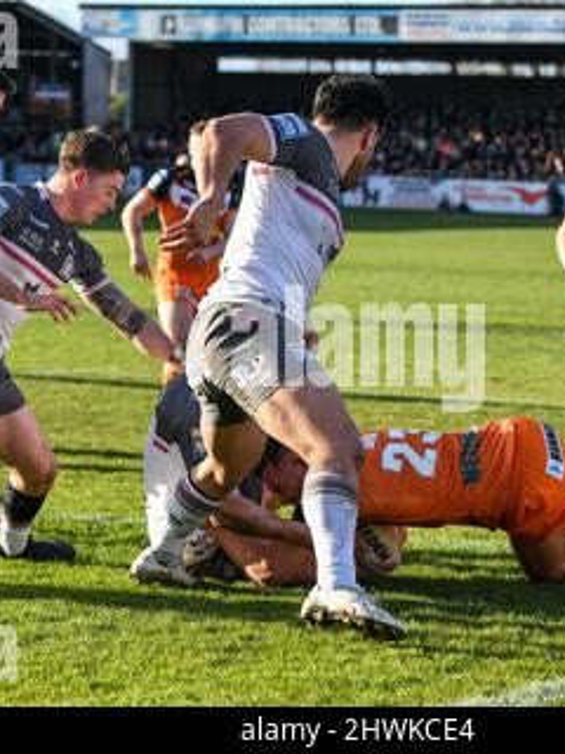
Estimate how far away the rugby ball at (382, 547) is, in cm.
696.5
